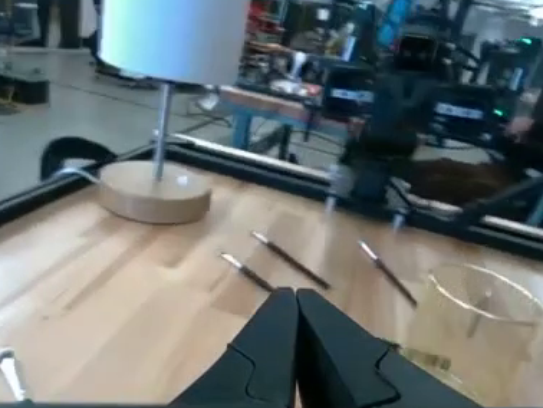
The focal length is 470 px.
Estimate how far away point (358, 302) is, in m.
0.481
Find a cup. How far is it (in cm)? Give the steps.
Location: (477, 316)
Endpoints: (417, 308), (529, 355)
Apparent size = √((529 - 417)² + (355 - 308)²) = 121 px
True size ≈ 7.9 cm
Distance from the camera = focal length × true size / apparent size = 470 × 7.9 / 121 = 30.7 cm
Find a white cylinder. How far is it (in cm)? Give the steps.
Location: (174, 13)
Endpoints: (104, 14), (244, 28)
Apparent size = √((244 - 104)² + (28 - 14)²) = 141 px
True size ≈ 14.7 cm
Distance from the camera = focal length × true size / apparent size = 470 × 14.7 / 141 = 49.0 cm
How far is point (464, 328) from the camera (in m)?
0.303
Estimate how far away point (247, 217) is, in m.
0.629
